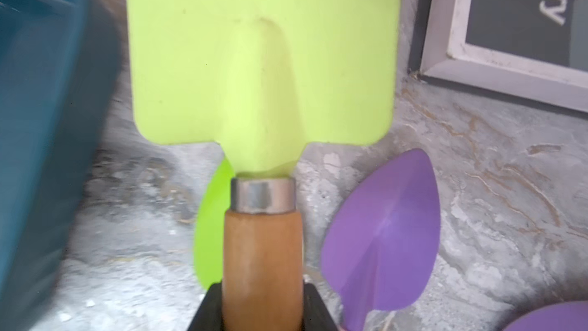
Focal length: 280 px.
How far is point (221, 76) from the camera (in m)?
0.077
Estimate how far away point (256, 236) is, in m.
0.070
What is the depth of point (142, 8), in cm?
7.3
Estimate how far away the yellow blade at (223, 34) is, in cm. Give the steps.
Actual size ≈ 7.3 cm
Edges: (129, 34), (396, 34)
Size in pixels = 396 - 129 = 267 px
Distance from the camera = focal length * actual size / size in pixels = 280 * 7.3 / 267 = 7.7 cm
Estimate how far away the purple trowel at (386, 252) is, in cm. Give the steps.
Actual size ≈ 7.5 cm
Edges: (339, 208), (424, 287)
Size in pixels = sqrt((424 - 339)^2 + (287 - 208)^2) = 116 px
Distance from the camera = focal length * actual size / size in pixels = 280 * 7.5 / 116 = 18.1 cm
